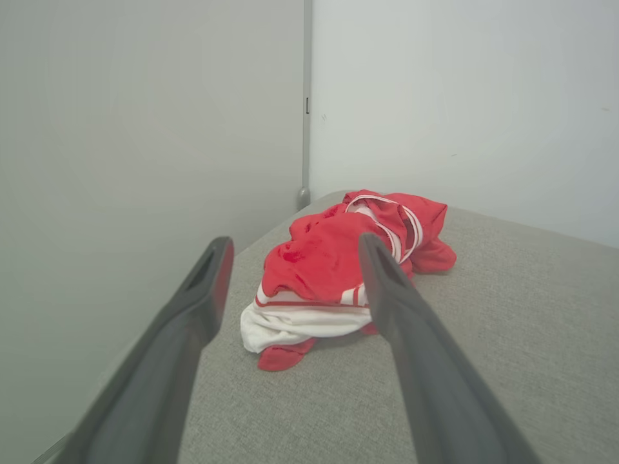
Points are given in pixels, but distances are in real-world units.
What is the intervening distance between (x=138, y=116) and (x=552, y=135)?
2.198 feet

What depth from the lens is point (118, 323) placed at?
478 mm

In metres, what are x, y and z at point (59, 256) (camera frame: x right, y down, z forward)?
(-0.311, 0.031, 0.387)

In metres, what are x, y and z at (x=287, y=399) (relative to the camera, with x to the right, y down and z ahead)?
(-0.016, 0.122, 0.232)

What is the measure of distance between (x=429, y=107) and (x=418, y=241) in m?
0.436

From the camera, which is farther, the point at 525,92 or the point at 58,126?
the point at 525,92

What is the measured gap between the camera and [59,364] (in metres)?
0.418

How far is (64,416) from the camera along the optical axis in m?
0.445

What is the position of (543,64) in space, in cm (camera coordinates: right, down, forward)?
(39.0, -28.1, 50.3)

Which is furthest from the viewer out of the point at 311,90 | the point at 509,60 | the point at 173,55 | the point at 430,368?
the point at 311,90

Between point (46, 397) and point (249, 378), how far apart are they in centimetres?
36.3

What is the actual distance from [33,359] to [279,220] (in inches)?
19.90

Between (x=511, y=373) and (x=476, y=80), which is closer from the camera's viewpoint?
(x=511, y=373)

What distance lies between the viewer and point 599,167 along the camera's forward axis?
0.517 metres

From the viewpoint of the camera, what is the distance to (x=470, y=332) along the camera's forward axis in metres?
0.272

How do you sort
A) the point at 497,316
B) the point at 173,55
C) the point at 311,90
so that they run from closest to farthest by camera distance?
the point at 497,316 → the point at 173,55 → the point at 311,90

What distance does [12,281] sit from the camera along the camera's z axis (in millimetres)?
354

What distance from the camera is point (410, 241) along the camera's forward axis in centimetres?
30.5

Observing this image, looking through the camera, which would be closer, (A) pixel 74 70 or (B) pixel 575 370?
(B) pixel 575 370

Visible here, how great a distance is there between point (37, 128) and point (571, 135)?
0.774 m

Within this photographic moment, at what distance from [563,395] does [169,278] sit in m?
0.527

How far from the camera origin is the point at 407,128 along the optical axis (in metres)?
0.665

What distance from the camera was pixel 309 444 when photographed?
208 mm
